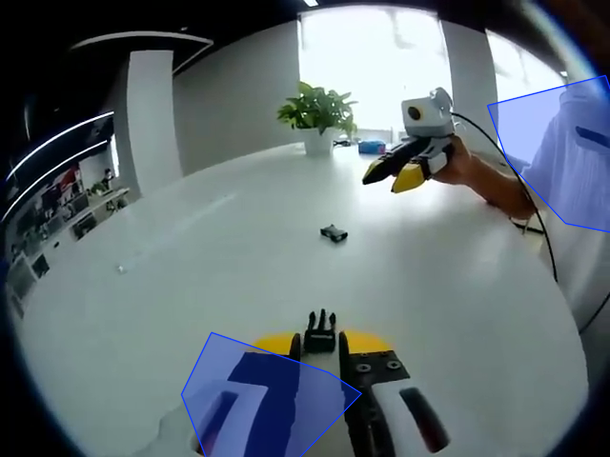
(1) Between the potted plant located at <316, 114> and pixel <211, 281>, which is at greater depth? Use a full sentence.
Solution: When the potted plant located at <316, 114> and pixel <211, 281> are compared by camera distance, the farther is the potted plant located at <316, 114>.
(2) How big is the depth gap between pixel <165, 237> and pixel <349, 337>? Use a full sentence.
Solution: Measured from the camera, pixel <165, 237> sits behind pixel <349, 337> by 17.5 centimetres.
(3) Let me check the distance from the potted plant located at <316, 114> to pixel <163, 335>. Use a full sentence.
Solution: Taking depth into account, the potted plant located at <316, 114> and pixel <163, 335> are 87.1 centimetres apart.
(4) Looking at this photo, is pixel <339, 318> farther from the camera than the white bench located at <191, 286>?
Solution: No
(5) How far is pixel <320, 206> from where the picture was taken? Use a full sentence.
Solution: Pixel <320, 206> appears at a camera distance of 32.5 centimetres.
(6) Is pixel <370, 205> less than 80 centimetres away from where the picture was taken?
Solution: Yes
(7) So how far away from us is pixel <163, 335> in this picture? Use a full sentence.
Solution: In this image, the depth of pixel <163, 335> is roughly 12.3 centimetres.
